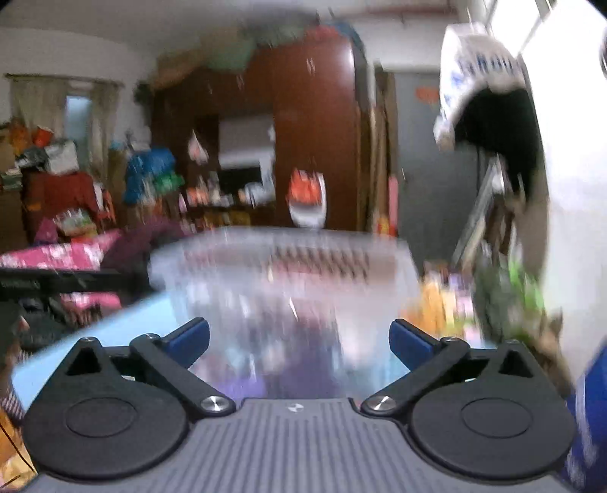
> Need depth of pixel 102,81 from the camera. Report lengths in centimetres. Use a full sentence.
In camera coordinates, pixel 102,81 has a depth of 250.3 cm.
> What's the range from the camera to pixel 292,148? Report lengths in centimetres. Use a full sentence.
Seen from the camera, pixel 292,148 lies at a depth of 240.1 cm.
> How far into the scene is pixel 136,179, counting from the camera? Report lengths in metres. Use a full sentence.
The z-distance from the camera to pixel 136,179 is 2.808 m.
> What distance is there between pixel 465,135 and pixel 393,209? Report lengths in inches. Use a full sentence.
Between pixel 465,135 and pixel 393,209, the distance is 62.9 in.
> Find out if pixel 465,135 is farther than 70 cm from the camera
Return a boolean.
True
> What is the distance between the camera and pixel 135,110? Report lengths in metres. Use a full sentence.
The z-distance from the camera to pixel 135,110 is 3.045 m.
